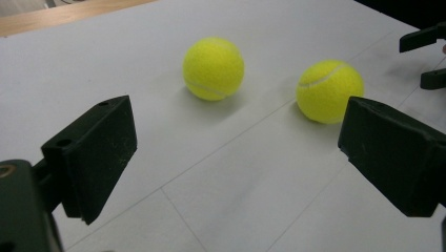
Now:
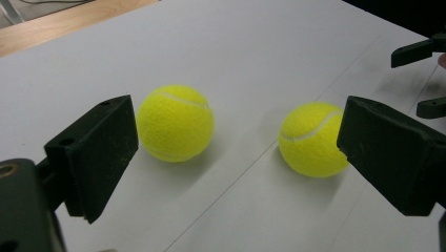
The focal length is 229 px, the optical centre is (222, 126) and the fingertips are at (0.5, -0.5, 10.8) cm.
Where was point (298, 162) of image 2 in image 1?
[311, 104]
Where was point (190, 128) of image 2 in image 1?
[228, 66]
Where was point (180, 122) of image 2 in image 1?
[220, 60]
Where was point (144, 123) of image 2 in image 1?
[192, 60]
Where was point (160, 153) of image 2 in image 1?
[200, 86]
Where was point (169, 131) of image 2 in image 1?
[211, 66]
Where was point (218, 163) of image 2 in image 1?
[243, 109]
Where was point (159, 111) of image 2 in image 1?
[205, 50]
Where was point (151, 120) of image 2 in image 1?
[198, 57]
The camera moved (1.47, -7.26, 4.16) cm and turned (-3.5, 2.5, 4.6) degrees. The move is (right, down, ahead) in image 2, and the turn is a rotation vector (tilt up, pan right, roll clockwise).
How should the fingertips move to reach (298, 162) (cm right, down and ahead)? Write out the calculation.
Match in image 1: (311, 104)
Lens distortion: small
Corrected for the turn = (311, 104) rotated by (3.5, -2.5, -4.6) degrees = (298, 84)
Disparity in y = 84 - 162 = -78 px
Pixels from centre = 84 - 126 = -42 px
Depth = (focal length * move down - pixels from centre * move ahead) / disparity = (229 * (-7.26) - (-42) * 4.16) / (-78) = (-1662.54 - (-174.72)) / (-78) = -1487.82 / (-78) = 19.1 cm
Right of the camera = (x - centre x) * depth / focal length = (298 - 222) * 19.1 / 229 = 6.3 cm
Down from the camera = (y - centre y) * depth / focal length = (162 - 126) * 19.1 / 229 = 3.0 cm
Offset = (right, down, depth) - fingertips = (6.3, 3.0, 19.1) - (0.5, -0.5, 10.8) = (5.8, 3.5, 8.3) cm
Is that point where the fingertips would close? no
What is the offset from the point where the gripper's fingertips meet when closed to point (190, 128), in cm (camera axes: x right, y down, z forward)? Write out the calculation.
Match in image 1: (228, 66)
Lens distortion: small
Corrected for the turn = (228, 66) rotated by (3.5, -2.5, -4.6) degrees = (213, 51)
Disparity in y = 51 - 128 = -77 px
Pixels from centre = 51 - 126 = -75 px
Depth = (focal length * move down - pixels from centre * move ahead) / disparity = (229 * (-7.26) - (-75) * 4.16) / (-77) = (-1662.54 - (-312)) / (-77) = -1350.54 / (-77) = 17.5 cm
Right of the camera = (x - centre x) * depth / focal length = (190 - 222) * 17.5 / 229 = -2.4 cm
Down from the camera = (y - centre y) * depth / focal length = (128 - 126) * 17.5 / 229 = 0.2 cm
Offset = (right, down, depth) - fingertips = (-2.4, 0.2, 17.5) - (0.5, -0.5, 10.8) = (-2.9, 0.7, 6.7) cm
Is that point where the fingertips would close? no
